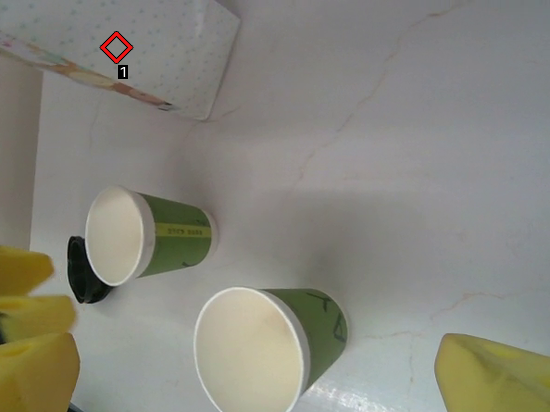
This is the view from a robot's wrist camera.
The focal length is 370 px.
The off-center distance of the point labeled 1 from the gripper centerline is 12cm to the left.
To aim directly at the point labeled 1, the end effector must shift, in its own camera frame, up.
